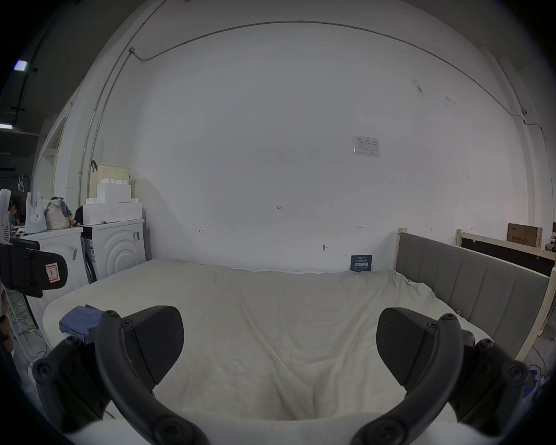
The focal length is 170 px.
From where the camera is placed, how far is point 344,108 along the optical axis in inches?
45.76

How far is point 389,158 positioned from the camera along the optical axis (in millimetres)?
1159

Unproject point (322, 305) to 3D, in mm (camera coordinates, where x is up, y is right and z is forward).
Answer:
(-394, 210, 750)

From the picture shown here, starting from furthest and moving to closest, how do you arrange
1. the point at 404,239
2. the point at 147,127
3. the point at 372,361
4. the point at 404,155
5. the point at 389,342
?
the point at 147,127
the point at 404,155
the point at 404,239
the point at 372,361
the point at 389,342

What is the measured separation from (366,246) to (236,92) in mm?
1694

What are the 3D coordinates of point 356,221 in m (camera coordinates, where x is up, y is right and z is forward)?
(0.011, 0.588, 1.229)

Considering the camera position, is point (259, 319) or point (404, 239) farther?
point (404, 239)

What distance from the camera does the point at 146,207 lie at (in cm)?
141.4

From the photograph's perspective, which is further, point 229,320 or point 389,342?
point 229,320

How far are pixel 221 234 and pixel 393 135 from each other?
65.02 inches

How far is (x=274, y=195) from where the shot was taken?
127.7 centimetres

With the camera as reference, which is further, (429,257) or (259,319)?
(429,257)

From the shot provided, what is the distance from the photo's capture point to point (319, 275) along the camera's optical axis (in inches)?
45.18

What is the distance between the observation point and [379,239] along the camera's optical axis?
3.990 feet

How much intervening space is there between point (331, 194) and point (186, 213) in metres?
1.188

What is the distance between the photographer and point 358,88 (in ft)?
3.694

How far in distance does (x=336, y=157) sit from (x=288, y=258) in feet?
2.764

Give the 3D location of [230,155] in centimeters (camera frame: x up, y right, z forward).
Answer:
(53.1, -38.0, 128.9)

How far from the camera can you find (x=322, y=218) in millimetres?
1254

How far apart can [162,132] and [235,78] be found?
878 mm

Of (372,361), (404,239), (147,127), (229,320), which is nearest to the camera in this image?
(372,361)

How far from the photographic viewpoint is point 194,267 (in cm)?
116.4

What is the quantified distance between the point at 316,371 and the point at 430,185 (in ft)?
5.331
